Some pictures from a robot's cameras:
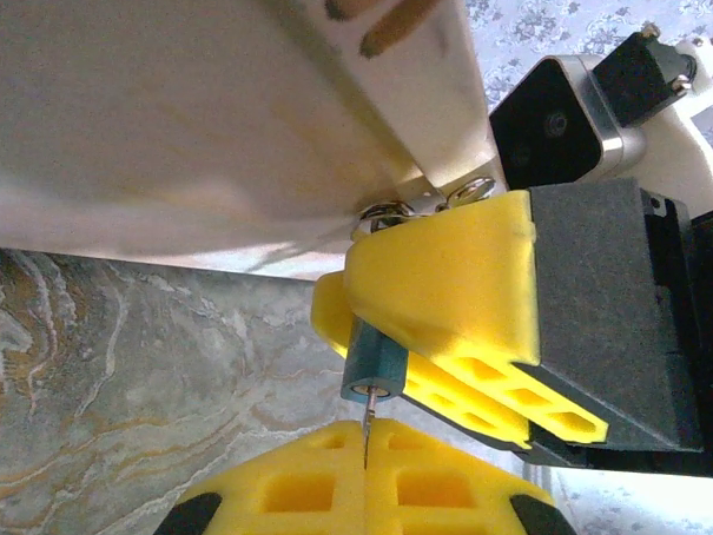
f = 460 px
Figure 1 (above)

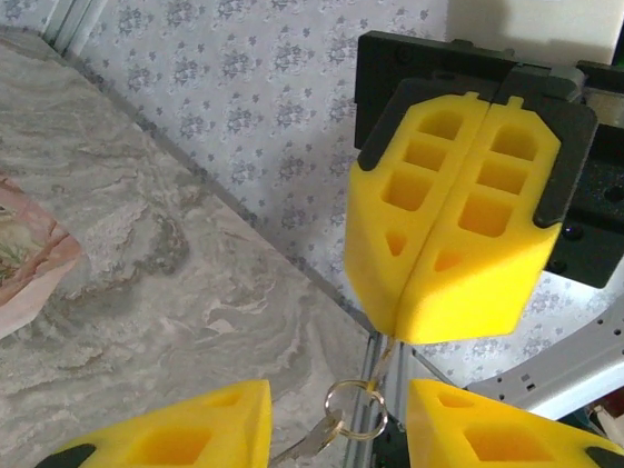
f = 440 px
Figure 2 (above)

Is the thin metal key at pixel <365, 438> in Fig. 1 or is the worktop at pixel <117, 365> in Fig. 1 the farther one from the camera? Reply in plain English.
The worktop, it's more distant.
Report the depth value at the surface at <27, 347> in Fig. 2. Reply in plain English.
Maybe 0.349 m.
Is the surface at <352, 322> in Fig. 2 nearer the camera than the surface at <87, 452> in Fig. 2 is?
no
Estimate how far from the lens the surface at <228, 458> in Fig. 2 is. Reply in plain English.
Close to 0.063 m.
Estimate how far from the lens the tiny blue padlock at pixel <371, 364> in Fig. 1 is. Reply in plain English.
0.093 m from the camera.
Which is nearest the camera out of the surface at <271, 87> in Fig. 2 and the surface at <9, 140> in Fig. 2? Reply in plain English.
The surface at <9, 140> in Fig. 2 is the nearer one.
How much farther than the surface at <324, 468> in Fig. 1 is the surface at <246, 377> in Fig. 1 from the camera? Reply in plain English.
by 0.074 m
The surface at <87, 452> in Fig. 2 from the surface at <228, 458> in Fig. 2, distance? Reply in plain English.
Estimated: 0.021 m.
